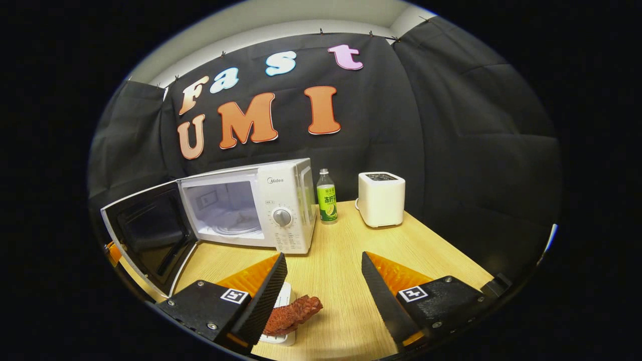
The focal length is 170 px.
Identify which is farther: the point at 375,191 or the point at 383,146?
the point at 383,146

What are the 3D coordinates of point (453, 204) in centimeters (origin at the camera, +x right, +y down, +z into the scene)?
(65.1, 11.0, 58.4)

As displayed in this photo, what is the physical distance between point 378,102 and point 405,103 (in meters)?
0.159

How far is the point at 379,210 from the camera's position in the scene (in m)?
0.432

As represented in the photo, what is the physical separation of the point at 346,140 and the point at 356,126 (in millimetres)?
96

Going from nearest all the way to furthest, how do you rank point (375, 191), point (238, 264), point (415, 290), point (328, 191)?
point (415, 290), point (238, 264), point (375, 191), point (328, 191)

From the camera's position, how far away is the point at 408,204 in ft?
2.565

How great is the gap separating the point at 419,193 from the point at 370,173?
1.373ft

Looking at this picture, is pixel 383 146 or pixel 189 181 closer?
pixel 189 181

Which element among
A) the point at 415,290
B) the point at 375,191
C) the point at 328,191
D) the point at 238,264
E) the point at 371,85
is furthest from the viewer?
the point at 371,85

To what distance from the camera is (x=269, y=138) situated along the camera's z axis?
0.708m

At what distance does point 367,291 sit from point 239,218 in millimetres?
490

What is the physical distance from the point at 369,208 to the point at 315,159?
15.75 inches

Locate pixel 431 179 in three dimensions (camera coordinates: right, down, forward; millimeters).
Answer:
(570, -33, 692)

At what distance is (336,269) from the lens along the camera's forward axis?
11.59 inches

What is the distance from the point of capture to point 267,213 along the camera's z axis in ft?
1.066

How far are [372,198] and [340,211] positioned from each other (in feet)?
0.747

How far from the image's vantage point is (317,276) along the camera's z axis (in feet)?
0.911

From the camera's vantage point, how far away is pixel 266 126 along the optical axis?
693 mm

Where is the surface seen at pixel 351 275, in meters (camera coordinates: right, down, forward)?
(0.059, 0.207, 0.268)

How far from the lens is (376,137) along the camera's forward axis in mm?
708

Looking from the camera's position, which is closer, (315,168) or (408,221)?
(408,221)

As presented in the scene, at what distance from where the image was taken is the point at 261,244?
1.254 ft
